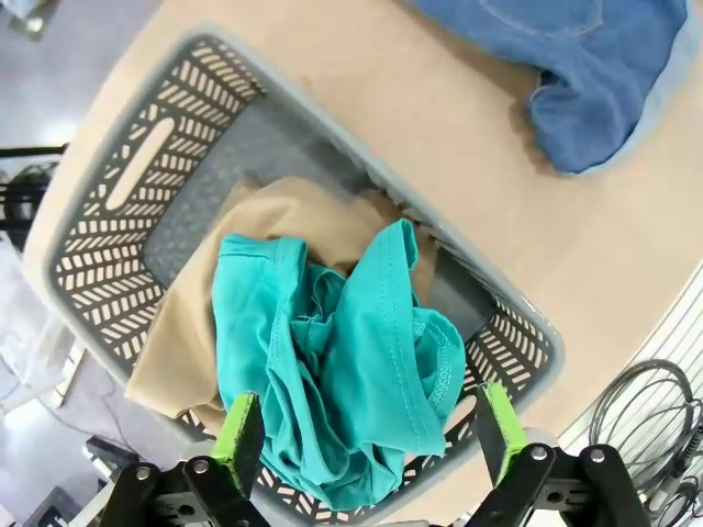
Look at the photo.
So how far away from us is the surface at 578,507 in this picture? About 3.0 inches.
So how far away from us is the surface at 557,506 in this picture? About 3.2 inches.
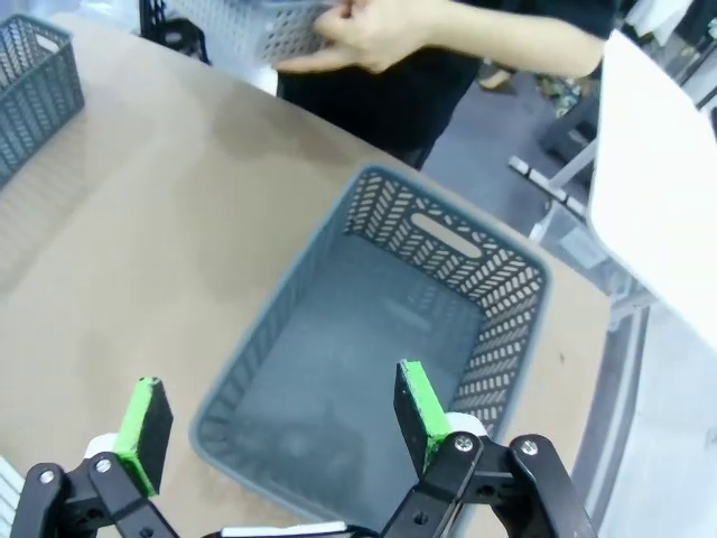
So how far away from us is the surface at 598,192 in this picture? About 24.9 inches.
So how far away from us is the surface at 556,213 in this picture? About 59.3 inches.
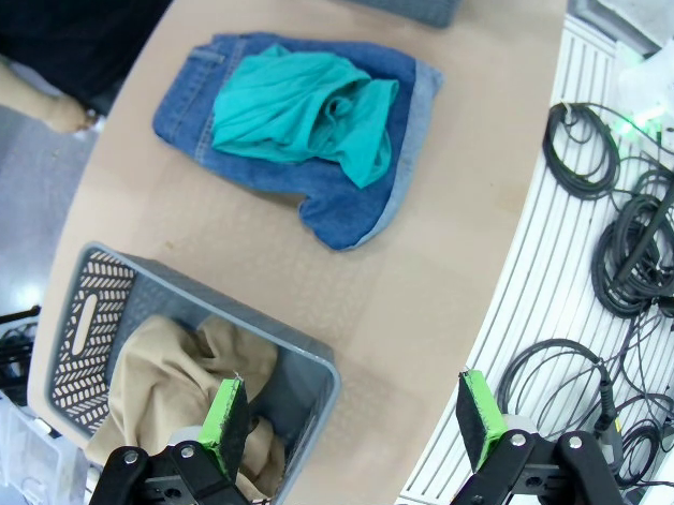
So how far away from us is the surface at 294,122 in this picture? About 15.7 inches.
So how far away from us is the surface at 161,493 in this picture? About 3.2 inches.
